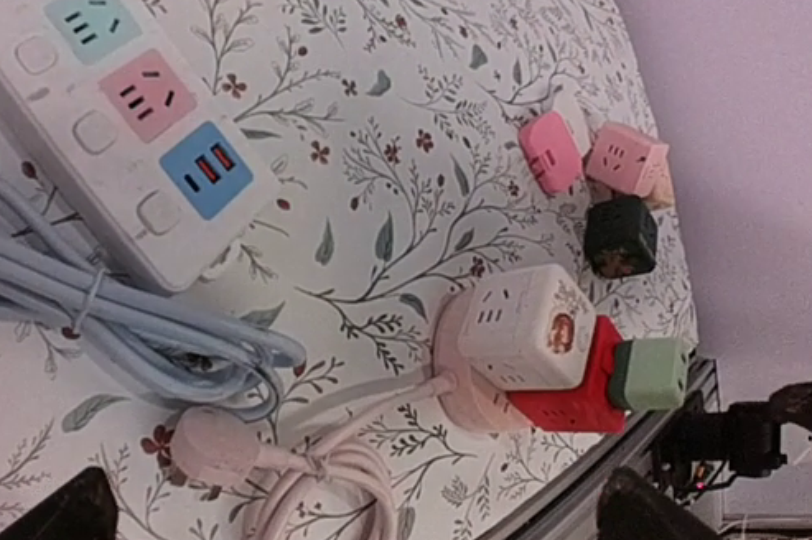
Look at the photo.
<question>Moving the green cube located at 649,371 away from the photo's centre by pushing: which side is the pusher on, right or left?</question>
<answer>Left.</answer>
<question>Would shifting the plug located at 216,448 a little to the right in the picture bring it closer to the green cube located at 649,371 there?</question>
<answer>Yes.</answer>
<question>From the camera's angle, does the red cube located at 567,402 head right if it's pushed away from the plug located at 216,448?</question>
<answer>Yes.</answer>
